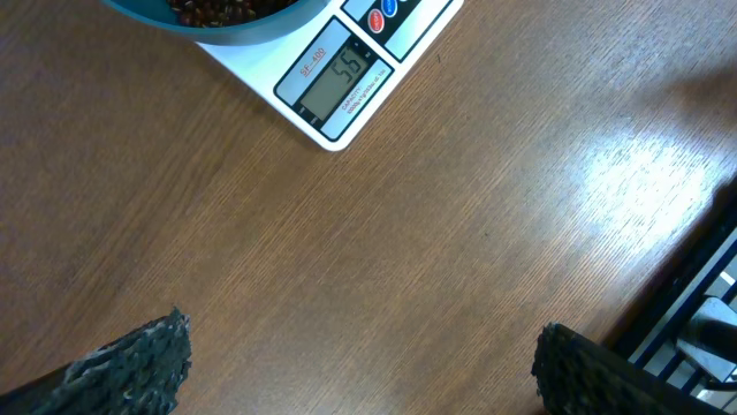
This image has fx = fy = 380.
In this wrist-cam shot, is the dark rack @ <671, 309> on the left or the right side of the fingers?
Right
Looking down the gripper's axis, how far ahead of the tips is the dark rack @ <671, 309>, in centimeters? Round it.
14 centimeters
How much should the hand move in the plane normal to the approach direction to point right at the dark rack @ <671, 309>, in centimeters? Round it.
23 centimeters to the right, 12 centimeters down
